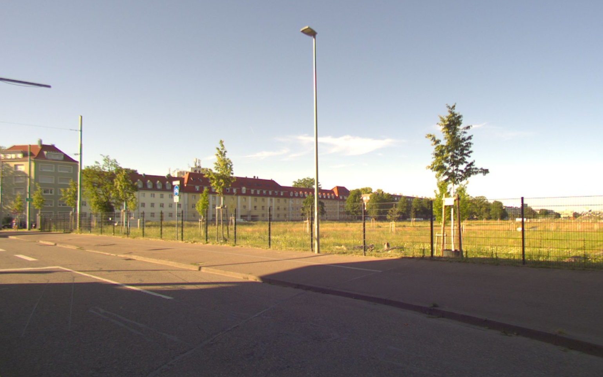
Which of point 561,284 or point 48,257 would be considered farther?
point 48,257

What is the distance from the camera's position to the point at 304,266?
38.5 ft

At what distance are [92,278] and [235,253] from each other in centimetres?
642

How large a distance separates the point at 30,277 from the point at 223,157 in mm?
13329

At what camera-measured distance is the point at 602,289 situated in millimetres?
7001

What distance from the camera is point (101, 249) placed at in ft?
67.7

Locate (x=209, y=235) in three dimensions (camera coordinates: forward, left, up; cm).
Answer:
(4709, 1086, -543)

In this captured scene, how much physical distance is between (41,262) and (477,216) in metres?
14.8

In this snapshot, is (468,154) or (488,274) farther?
(468,154)

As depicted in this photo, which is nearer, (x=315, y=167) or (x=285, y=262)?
(x=285, y=262)

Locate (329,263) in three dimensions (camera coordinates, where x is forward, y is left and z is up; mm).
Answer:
(12252, -914, -2302)

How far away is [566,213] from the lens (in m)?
8.96

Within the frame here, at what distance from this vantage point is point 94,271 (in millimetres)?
11999

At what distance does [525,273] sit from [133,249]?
1749cm

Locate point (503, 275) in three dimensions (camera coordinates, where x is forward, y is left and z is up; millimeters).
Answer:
(8991, -4794, -2004)

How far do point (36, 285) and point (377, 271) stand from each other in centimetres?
809

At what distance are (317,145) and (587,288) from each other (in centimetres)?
965

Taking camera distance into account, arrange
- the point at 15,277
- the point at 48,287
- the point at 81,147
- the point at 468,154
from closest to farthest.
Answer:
1. the point at 48,287
2. the point at 15,277
3. the point at 468,154
4. the point at 81,147

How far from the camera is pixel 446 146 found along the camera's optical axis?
13.4 meters

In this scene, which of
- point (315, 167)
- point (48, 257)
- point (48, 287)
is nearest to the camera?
point (48, 287)

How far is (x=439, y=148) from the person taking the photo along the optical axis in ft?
43.2

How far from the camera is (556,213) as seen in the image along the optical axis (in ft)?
30.0

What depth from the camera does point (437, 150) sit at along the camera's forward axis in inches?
525
